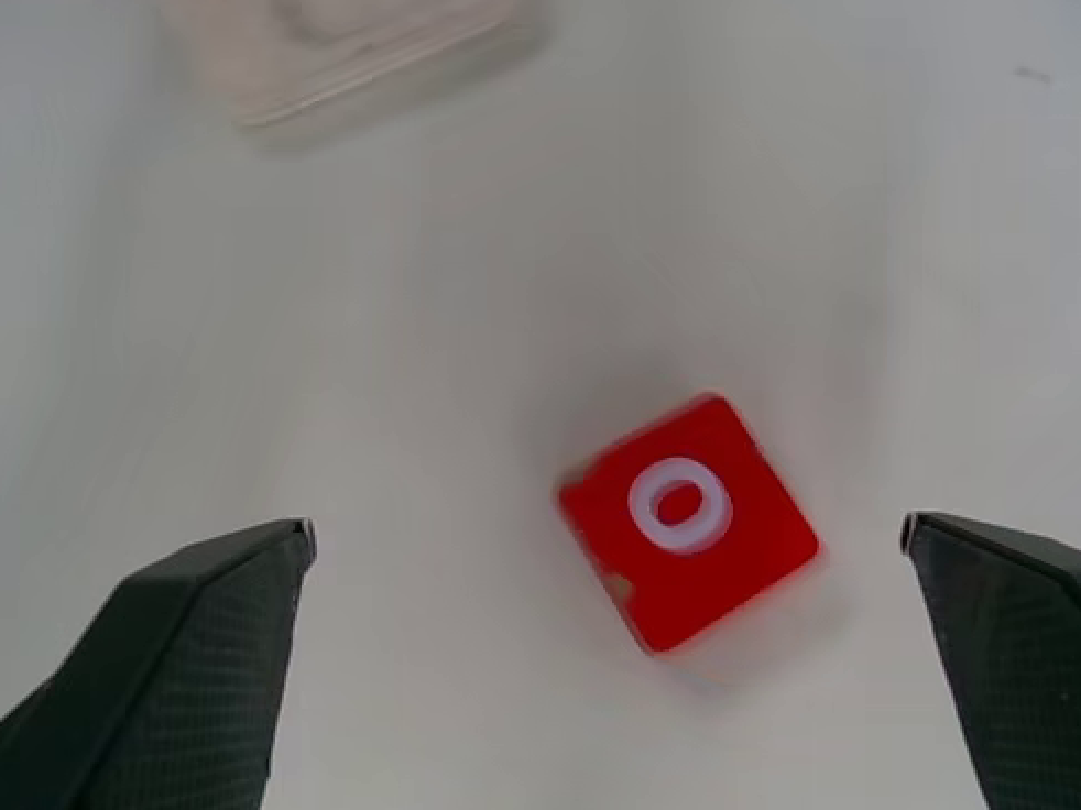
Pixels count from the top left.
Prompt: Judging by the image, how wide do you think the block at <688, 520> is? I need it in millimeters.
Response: roughly 33 mm

